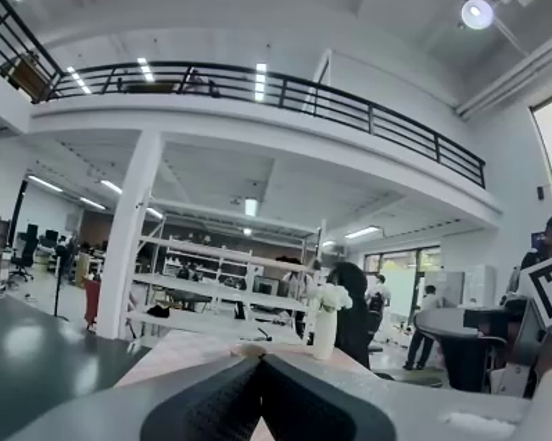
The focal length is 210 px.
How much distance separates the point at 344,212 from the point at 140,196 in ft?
12.160

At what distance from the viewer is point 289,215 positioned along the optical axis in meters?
5.048

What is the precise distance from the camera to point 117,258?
1.763 m

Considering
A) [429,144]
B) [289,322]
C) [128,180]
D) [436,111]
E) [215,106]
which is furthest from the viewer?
[436,111]

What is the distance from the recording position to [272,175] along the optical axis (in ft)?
9.947

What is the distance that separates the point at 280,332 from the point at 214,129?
95.21 inches

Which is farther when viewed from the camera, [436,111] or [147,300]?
[436,111]

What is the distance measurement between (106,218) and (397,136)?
7.250 m

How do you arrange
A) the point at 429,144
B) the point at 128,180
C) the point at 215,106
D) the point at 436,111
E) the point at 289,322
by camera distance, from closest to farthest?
the point at 128,180 → the point at 215,106 → the point at 289,322 → the point at 429,144 → the point at 436,111

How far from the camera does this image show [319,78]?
3982 millimetres

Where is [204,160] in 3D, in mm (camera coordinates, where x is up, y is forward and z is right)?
(989, 3236, -1129)

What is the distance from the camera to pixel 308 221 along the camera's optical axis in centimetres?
516.5

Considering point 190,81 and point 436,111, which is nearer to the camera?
point 190,81

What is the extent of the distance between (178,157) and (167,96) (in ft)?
3.965

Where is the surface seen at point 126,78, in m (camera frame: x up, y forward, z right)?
(2.380, 2.632, -2.312)

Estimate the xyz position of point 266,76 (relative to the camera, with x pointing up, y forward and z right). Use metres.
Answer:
(2.075, 2.778, -0.101)

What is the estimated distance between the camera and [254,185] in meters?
3.848

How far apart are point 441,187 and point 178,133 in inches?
134.72

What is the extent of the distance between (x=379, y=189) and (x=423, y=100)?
2.260 m

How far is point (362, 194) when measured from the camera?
11.268ft

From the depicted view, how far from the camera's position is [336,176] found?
3049 millimetres

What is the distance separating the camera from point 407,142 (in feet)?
9.583

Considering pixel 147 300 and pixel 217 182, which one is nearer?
pixel 147 300
